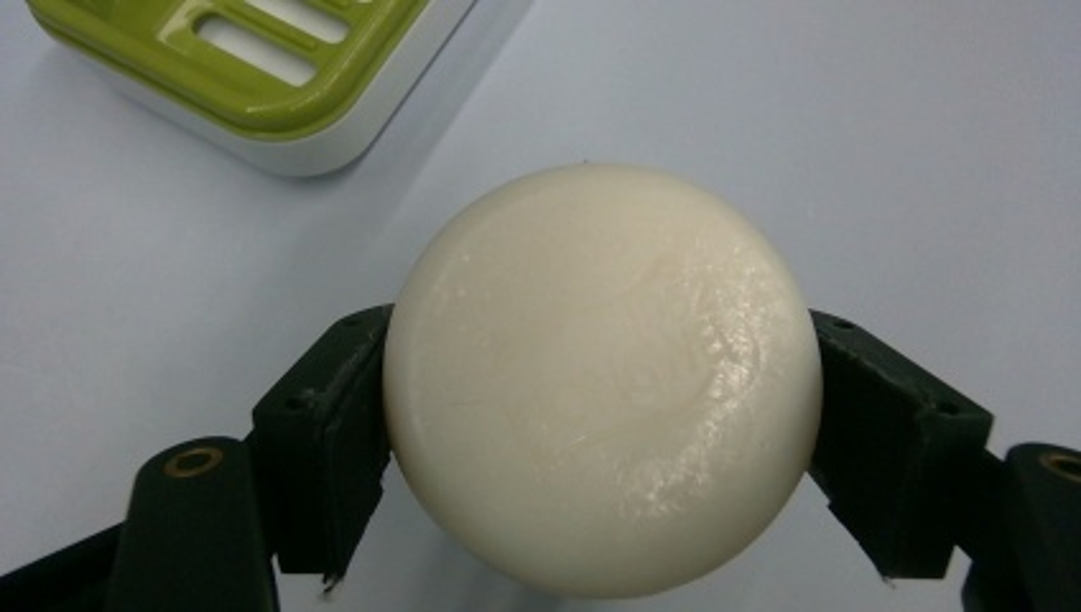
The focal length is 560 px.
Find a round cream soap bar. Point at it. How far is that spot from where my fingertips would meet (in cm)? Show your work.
Where the fingertips would meet: at (587, 343), depth ≈ 11.4 cm
Round cream soap bar: at (602, 373), depth ≈ 7.3 cm
Ahead = object depth - fingertip depth = 7.3 - 11.4 = -4.1 cm
Right of the fingertips ≈ -0.1 cm
Down from the fingertips ≈ 0.1 cm
Distance = √(ahead² + right² + down²) = √((-4.1)² + (-0.1)² + 0.1²) = 4.1 cm
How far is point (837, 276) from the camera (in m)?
0.170
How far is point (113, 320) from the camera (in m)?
0.152
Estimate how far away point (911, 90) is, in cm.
18.8
